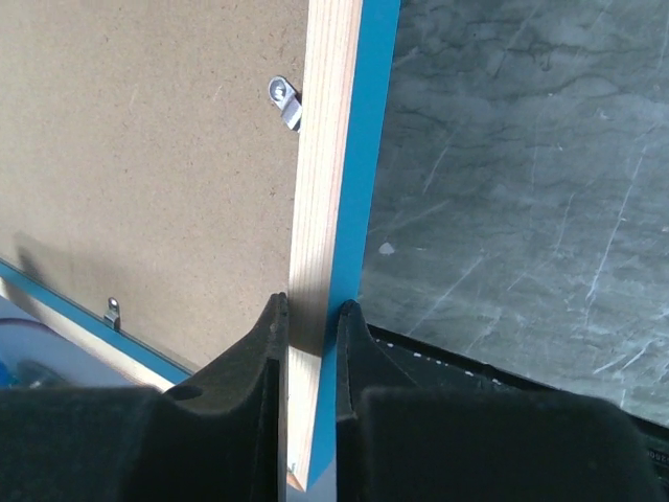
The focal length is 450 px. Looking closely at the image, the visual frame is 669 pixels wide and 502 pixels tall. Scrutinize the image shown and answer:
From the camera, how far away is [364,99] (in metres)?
0.110

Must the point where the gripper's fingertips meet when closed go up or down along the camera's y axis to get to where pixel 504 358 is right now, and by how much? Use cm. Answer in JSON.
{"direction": "down", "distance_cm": 5.3}

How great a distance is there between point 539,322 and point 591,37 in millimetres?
159

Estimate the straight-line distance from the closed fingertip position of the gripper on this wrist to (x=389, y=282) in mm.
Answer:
160

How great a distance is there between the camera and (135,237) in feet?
0.625

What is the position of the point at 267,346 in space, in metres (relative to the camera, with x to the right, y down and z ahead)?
(-0.014, 0.020, 0.097)

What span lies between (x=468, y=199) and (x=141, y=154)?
16.3 cm

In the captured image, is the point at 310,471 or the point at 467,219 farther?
the point at 467,219

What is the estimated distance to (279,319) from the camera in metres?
0.118

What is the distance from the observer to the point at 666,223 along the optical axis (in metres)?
0.208

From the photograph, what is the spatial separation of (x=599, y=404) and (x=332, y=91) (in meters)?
0.089

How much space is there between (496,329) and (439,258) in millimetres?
61

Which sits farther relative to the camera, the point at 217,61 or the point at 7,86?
the point at 7,86

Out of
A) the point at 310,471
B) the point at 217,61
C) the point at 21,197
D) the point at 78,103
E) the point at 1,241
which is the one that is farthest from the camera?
the point at 1,241

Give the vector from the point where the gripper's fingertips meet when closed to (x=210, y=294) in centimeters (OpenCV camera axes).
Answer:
(-4.3, -0.1, 2.8)

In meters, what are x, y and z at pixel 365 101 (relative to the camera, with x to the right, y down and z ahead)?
(0.007, -0.036, 0.110)

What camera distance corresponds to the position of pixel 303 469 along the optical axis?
0.523ft

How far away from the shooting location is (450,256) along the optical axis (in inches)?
10.66

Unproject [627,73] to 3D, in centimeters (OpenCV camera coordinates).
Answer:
(11.9, -7.2, 18.1)

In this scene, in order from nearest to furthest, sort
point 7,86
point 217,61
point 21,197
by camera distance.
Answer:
point 217,61
point 7,86
point 21,197

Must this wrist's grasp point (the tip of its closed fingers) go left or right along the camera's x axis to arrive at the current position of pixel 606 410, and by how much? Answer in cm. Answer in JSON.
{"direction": "right", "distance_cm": 2.5}

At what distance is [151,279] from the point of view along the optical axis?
0.639ft

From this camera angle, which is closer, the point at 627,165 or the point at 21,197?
the point at 627,165

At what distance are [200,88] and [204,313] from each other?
87mm

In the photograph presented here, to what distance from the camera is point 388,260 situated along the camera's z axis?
0.964 feet

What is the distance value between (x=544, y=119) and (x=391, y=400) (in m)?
0.205

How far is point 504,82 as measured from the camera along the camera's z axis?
20.3 centimetres
